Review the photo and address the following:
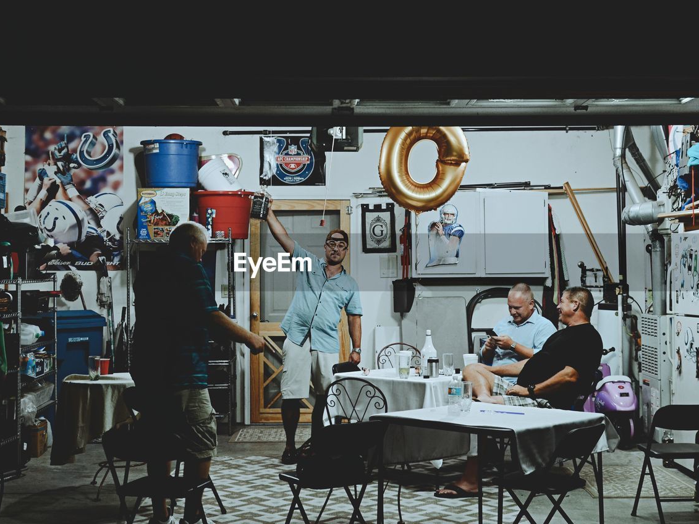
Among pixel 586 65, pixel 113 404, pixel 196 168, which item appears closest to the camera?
pixel 586 65

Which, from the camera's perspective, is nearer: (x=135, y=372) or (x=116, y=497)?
(x=135, y=372)

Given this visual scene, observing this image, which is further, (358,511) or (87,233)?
(87,233)

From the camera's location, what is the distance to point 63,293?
7763 mm

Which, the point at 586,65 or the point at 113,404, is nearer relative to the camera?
the point at 586,65

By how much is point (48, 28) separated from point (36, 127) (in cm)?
547

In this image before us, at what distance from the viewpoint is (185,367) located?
408 cm

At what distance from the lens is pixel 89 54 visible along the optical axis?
10.0 feet

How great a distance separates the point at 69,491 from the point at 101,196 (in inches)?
136

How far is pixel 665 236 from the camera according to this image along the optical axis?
6953 millimetres

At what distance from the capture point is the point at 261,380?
805 cm

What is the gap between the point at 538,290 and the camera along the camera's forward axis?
26.7 feet

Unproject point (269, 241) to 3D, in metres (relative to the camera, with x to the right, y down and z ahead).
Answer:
(-0.82, -0.21, 8.21)

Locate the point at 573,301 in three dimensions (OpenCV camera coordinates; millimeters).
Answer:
(1485, 264, 5339)

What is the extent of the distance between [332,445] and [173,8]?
199 centimetres

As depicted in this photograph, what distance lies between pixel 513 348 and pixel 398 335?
234 centimetres

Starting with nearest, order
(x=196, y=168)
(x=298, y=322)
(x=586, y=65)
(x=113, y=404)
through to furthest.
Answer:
(x=586, y=65), (x=113, y=404), (x=298, y=322), (x=196, y=168)

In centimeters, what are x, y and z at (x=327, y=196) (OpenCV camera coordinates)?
(-22, -67, 819)

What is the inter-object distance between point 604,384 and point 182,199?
13.6 feet

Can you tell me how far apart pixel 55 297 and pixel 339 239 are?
8.74 feet

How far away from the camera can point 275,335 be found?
26.8ft

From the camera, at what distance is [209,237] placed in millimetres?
7557

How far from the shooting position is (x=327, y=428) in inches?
144
